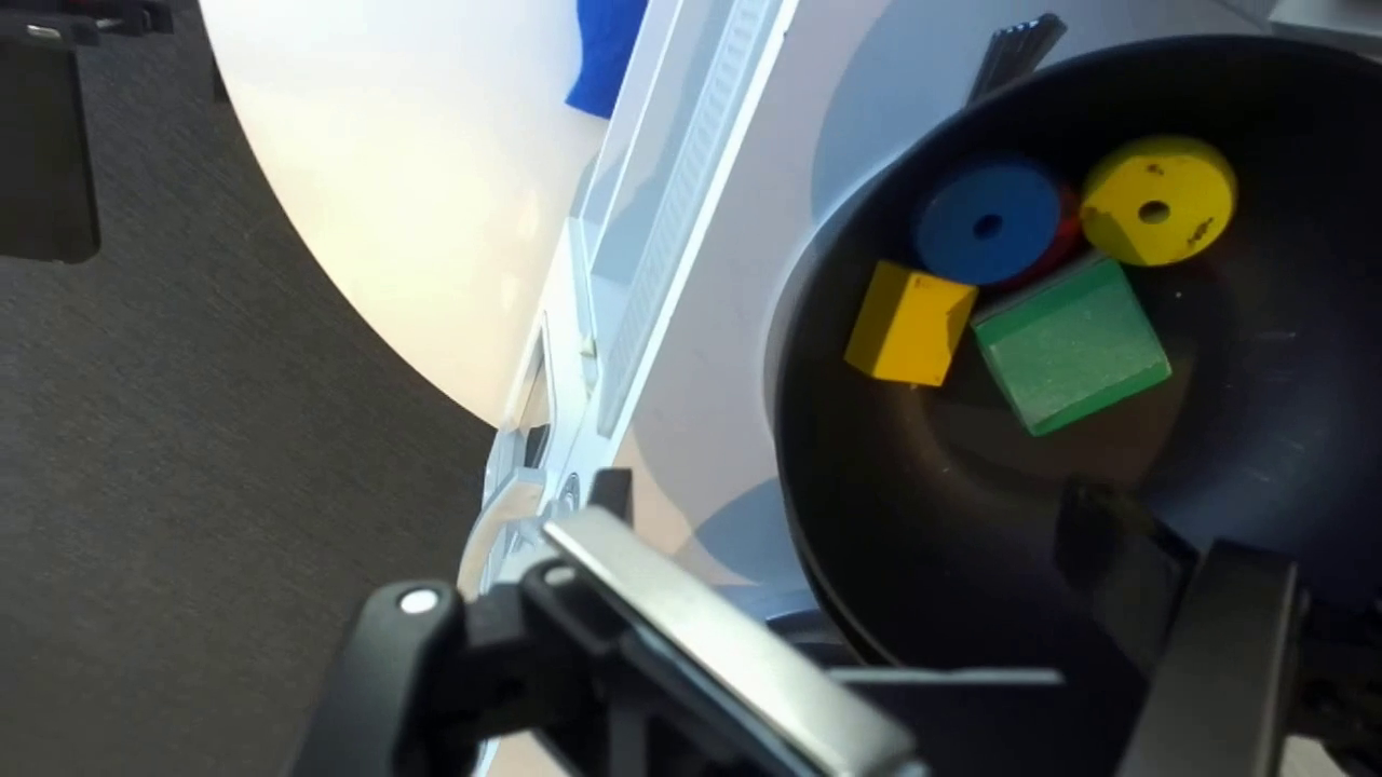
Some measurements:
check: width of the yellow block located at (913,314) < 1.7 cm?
no
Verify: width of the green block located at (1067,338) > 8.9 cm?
no
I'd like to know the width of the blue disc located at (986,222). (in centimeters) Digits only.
4.7
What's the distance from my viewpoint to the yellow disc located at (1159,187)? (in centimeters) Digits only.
25.1
